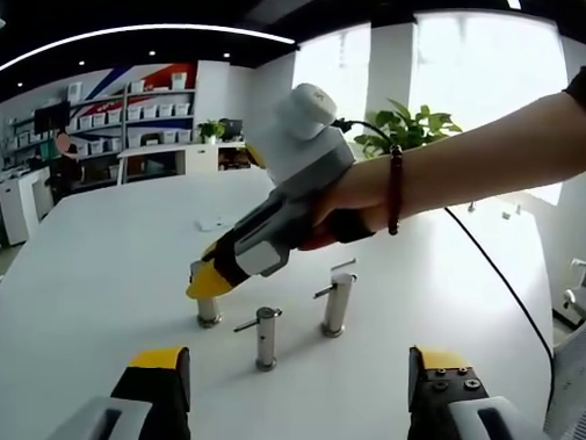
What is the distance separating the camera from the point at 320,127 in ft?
0.537

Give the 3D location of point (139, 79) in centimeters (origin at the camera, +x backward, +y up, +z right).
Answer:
(-379.7, 304.4, -318.3)

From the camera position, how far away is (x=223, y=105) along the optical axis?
4.978 meters

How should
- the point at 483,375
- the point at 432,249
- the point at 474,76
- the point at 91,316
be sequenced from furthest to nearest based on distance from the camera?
the point at 474,76
the point at 432,249
the point at 91,316
the point at 483,375

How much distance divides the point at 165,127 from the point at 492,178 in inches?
213.54

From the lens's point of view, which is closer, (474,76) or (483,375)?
(483,375)

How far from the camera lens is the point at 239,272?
0.191 metres

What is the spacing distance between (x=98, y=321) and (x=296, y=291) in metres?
0.246

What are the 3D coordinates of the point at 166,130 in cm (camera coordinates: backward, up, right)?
(-439.9, 191.4, -261.3)

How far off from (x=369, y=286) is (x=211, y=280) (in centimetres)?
21.4

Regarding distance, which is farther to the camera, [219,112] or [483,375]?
[219,112]

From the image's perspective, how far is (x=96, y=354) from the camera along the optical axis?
152 mm

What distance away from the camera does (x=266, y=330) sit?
0.163 m

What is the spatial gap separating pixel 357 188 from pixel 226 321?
0.182 meters

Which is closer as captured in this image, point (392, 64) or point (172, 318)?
point (172, 318)

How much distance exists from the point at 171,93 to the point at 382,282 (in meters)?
5.516

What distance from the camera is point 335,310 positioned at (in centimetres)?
21.5

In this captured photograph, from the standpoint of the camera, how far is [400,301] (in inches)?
11.13

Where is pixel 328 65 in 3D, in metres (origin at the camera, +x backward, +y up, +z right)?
(-3.437, 2.553, 0.580)

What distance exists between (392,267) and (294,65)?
15.868 ft

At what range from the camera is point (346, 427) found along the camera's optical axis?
12.9 cm

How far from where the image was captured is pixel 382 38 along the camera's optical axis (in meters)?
2.388

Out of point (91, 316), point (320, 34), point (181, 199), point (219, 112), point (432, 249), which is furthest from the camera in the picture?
point (219, 112)
